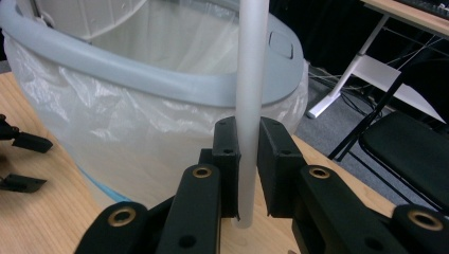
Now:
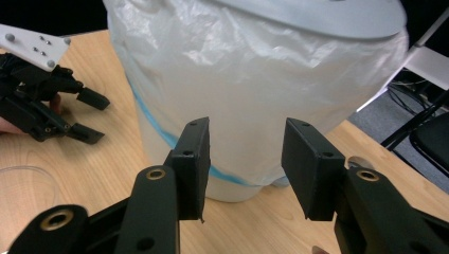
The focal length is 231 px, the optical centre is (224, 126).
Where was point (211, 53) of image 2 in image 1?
[117, 130]
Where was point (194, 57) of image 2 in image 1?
[101, 135]
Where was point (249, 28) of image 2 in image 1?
[150, 106]
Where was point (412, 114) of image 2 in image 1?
[363, 116]
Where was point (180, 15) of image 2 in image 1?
[82, 97]
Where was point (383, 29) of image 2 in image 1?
[277, 92]
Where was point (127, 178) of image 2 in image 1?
[73, 226]
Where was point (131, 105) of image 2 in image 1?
hidden
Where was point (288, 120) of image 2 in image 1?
hidden
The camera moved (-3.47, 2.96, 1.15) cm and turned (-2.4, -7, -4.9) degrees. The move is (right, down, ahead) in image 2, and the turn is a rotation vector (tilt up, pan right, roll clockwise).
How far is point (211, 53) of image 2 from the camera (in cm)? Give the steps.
Same point in image 1: (117, 130)
Lens distortion: small
Without the rotation = (117, 130) rotated by (2.4, 7, 4.9) degrees = (150, 113)
Shift in x = 150 - 211 = -61 px
Pixels from centre = 150 - 224 = -74 px
Depth = (focal length * move right - pixels from centre * move ahead) / shift = (231 * (-3.47) - (-74) * 1.15) / (-61) = (-801.57 - (-85.1)) / (-61) = -716.47 / (-61) = 11.7 cm
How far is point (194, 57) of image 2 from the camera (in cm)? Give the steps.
Same point in image 1: (101, 135)
Lens distortion: small
Without the rotation = (101, 135) rotated by (2.4, 7, 4.9) degrees = (135, 116)
Shift in x = 135 - 194 = -59 px
Pixels from centre = 135 - 224 = -89 px
Depth = (focal length * move right - pixels from centre * move ahead) / shift = (231 * (-3.47) - (-89) * 1.15) / (-59) = (-801.57 - (-102.35)) / (-59) = -699.22 / (-59) = 11.9 cm
